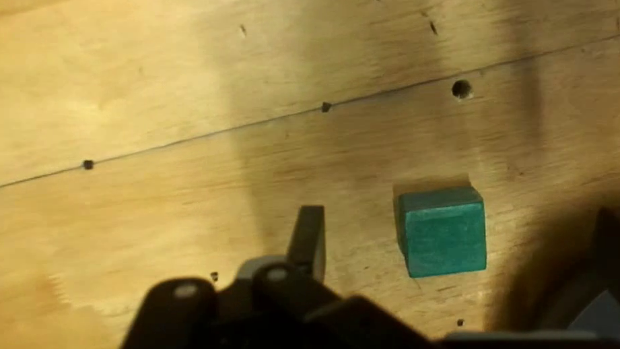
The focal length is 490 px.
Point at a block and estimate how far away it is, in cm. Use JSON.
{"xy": [440, 215], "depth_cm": 22.8}
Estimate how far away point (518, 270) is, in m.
0.270
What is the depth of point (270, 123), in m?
0.250
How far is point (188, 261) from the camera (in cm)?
26.8
